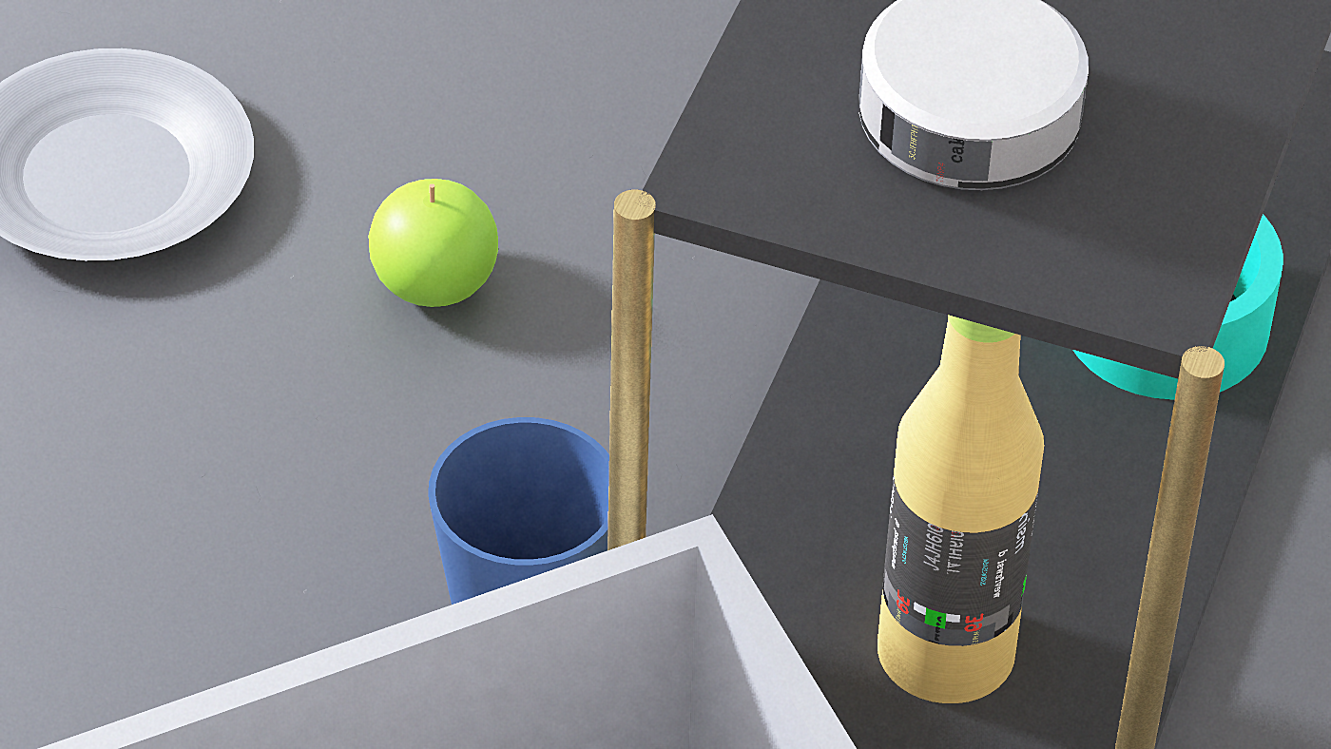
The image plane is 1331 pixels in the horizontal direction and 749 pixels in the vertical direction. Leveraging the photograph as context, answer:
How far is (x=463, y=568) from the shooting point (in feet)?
5.72

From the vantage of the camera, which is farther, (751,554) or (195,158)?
(195,158)

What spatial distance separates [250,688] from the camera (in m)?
1.59

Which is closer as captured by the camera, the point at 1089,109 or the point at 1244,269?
the point at 1089,109

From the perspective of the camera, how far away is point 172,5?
209.0cm

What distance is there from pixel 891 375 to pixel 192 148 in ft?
1.19

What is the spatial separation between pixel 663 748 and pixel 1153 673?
8.59 inches

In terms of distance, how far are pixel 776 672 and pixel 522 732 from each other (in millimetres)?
130

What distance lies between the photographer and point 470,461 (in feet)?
5.83

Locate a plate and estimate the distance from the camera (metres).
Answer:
(117, 153), 2.014 metres

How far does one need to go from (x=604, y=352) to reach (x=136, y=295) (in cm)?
22.2

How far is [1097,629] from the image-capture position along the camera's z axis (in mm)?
1822

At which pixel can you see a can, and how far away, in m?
(973,89), 1.556 m

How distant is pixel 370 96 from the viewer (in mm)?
2050

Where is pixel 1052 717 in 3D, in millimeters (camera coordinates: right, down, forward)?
(166, 147, 1790)

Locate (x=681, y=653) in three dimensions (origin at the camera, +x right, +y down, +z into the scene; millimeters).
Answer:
(6, 113, 1692)

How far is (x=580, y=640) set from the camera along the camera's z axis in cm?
165.5

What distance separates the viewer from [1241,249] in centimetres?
155.3

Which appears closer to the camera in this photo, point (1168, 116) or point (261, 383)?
point (1168, 116)
